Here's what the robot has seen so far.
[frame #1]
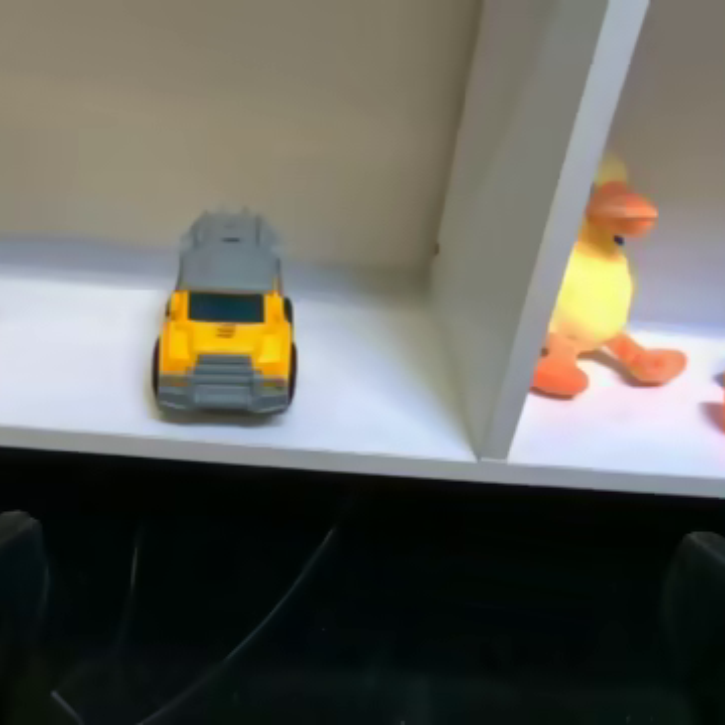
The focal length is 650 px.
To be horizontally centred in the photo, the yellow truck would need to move right.
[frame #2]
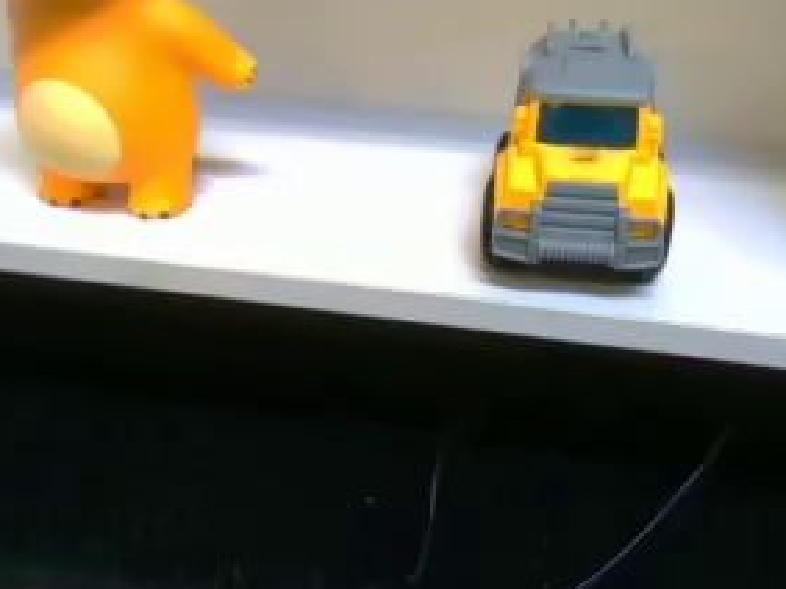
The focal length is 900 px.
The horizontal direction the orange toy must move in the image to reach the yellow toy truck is right.
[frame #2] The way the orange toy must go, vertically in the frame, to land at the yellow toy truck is down.
